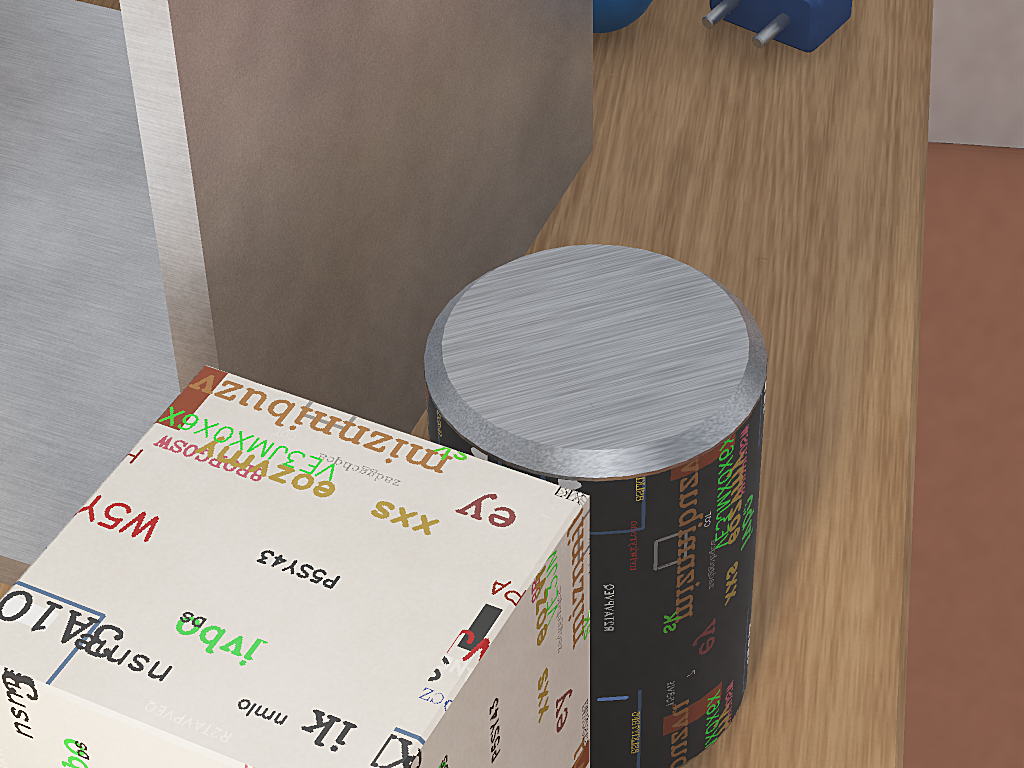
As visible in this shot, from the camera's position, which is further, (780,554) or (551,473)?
(780,554)

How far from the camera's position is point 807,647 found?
0.61m

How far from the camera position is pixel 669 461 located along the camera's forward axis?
508 millimetres

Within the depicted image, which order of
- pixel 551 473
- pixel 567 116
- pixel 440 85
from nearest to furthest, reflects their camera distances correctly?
pixel 551 473 < pixel 440 85 < pixel 567 116

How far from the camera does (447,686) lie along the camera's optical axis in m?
0.37

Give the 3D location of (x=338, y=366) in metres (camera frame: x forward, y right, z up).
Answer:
(0.608, -0.043, 0.004)

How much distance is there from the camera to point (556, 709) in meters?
0.42

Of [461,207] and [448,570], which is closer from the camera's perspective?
[448,570]

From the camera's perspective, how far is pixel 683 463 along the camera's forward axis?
1.671ft

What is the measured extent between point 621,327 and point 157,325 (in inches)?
7.74

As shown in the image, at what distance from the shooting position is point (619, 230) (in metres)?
0.73

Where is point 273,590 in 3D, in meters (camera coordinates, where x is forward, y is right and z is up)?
(0.384, -0.037, -0.032)

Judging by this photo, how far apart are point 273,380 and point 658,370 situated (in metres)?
0.10

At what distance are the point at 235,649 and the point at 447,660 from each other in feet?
0.11

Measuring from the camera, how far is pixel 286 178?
0.55 meters

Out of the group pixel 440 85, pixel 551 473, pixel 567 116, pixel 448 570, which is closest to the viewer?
pixel 448 570

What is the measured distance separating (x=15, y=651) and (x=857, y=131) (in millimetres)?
445

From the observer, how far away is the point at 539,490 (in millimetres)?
399

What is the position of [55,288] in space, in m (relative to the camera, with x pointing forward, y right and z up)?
(0.700, -0.129, 0.027)

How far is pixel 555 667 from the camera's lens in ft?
1.34

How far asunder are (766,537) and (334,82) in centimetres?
17.0

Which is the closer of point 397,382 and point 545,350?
point 545,350

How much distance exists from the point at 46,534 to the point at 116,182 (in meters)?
0.14
